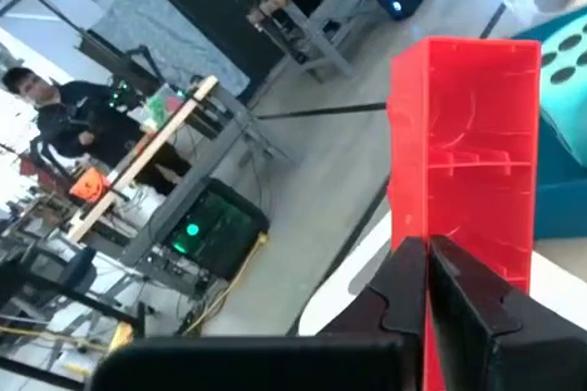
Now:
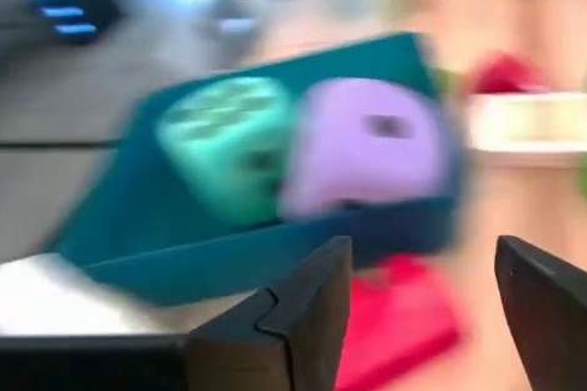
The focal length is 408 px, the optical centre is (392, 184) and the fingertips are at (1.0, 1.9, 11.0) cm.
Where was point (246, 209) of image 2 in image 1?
out of view
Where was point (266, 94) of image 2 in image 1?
out of view
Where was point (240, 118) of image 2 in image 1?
out of view
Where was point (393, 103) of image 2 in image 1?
out of view
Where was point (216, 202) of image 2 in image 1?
[574, 145]
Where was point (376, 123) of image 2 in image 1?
out of view
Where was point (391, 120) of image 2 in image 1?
out of view
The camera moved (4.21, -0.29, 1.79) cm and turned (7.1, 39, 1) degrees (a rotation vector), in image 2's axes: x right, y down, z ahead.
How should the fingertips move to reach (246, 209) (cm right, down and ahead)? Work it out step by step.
Same point in image 1: out of view, so can't triangulate
Depth ≈ 28.7 cm
Right of the camera = (x − centre x) × depth ÷ focal length = (246 − 392) × 28.7 ÷ 408 = -10.3 cm
Down from the camera = (y − centre y) × depth ÷ focal length = (209 − 184) × 28.7 ÷ 408 = 1.8 cm
Offset = (right, down, depth) − fingertips = (-10.3, 1.8, 28.7) − (1.0, 1.9, 11.0) = (-11.3, -0.1, 17.7) cm
If I closed now, would that point be between the fingertips? no
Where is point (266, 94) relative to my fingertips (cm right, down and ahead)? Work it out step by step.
Same point in image 1: out of view, so can't triangulate
Depth ≈ 27.8 cm
Right of the camera = (x − centre x) × depth ÷ focal length = (266 − 392) × 27.8 ÷ 408 = -8.6 cm
Down from the camera = (y − centre y) × depth ÷ focal length = (94 − 184) × 27.8 ÷ 408 = -6.1 cm
Offset = (right, down, depth) − fingertips = (-8.6, -6.1, 27.8) − (1.0, 1.9, 11.0) = (-9.6, -8.0, 16.8) cm
If I closed now, would that point be between the fingertips? no
